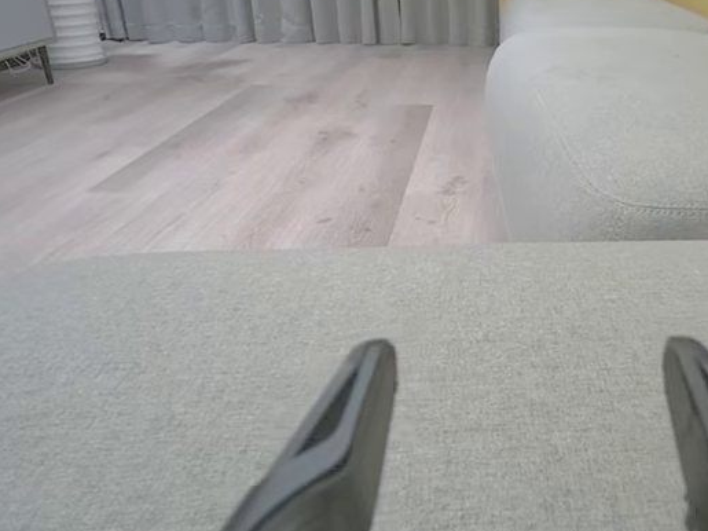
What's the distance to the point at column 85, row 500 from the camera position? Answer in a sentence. From where the picture was taken, the point at column 85, row 500 is about 24.6 centimetres away.
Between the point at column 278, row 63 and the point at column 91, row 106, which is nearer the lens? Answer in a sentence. Looking at the point at column 91, row 106 and the point at column 278, row 63, what sits nearer the lens is the point at column 91, row 106.
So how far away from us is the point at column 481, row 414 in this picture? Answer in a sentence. The range from the camera to the point at column 481, row 414 is 25.0 centimetres.
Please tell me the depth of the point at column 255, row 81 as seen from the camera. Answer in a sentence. From where the picture was taken, the point at column 255, row 81 is about 280.9 centimetres away.
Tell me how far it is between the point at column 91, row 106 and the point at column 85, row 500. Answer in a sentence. The point at column 85, row 500 lies at a distance from the point at column 91, row 106 of about 248.3 centimetres.
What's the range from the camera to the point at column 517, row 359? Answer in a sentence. Seen from the camera, the point at column 517, row 359 lies at a depth of 28.1 centimetres.
